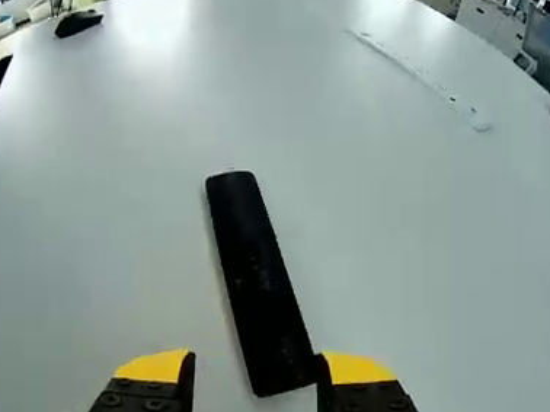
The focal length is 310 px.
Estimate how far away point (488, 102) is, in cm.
36.6
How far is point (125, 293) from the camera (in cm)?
17.9
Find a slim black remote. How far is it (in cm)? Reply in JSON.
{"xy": [268, 321], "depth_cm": 16.3}
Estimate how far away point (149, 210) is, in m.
0.216
